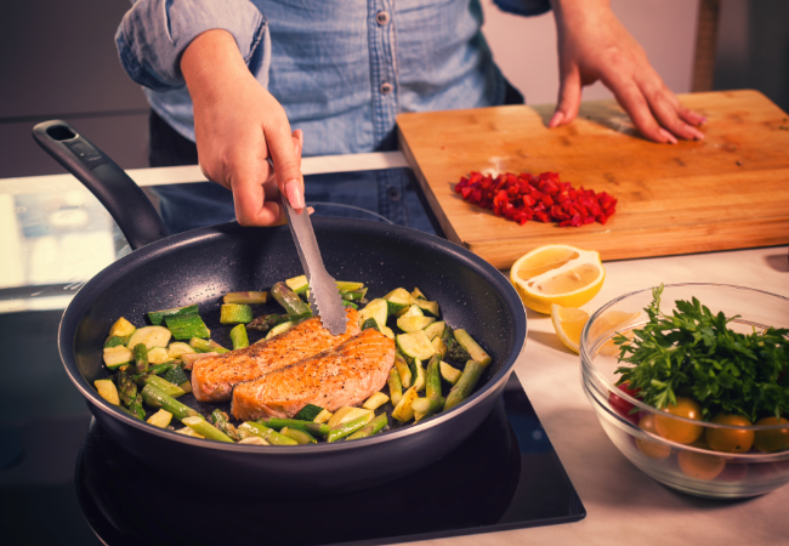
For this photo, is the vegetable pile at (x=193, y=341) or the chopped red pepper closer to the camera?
The vegetable pile is closest.
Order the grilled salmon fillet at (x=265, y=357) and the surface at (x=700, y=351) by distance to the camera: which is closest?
The surface at (x=700, y=351), it seems.
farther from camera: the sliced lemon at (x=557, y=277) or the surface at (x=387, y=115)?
The surface at (x=387, y=115), by depth.
